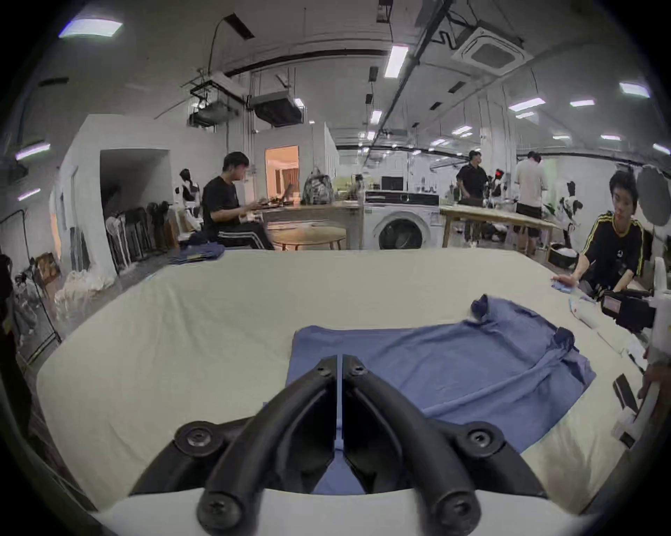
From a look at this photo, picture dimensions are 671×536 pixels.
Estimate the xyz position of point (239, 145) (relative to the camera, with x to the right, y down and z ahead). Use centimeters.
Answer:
(-287.5, -367.0, 474.9)

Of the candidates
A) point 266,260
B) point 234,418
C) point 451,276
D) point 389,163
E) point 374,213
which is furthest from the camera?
point 389,163

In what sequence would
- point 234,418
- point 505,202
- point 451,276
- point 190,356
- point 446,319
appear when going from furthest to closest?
point 505,202, point 451,276, point 446,319, point 190,356, point 234,418

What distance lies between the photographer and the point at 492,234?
328.4 cm

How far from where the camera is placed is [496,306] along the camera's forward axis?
1.232 ft

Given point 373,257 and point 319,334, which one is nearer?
point 319,334

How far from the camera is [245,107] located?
162.76 inches

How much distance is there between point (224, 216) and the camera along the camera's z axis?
139.9 cm

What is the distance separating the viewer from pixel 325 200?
1.57 metres

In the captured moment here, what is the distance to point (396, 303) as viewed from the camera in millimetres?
514

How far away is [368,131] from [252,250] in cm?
817.1

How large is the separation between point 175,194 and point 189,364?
148.24 inches

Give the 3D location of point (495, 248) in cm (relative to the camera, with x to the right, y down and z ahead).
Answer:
(309.5, -39.5, 304.0)

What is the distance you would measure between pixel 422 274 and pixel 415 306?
223mm

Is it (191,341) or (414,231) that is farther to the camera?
(414,231)

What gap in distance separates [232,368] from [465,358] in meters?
0.44

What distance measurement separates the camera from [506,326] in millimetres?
346

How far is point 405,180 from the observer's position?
23.815ft

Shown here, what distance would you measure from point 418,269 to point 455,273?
0.15 meters

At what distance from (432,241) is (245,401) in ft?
5.14

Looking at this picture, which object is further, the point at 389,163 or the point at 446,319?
the point at 389,163

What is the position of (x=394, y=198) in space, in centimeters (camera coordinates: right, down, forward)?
(42.3, -50.6, 133.5)

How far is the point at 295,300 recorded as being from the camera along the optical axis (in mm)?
539
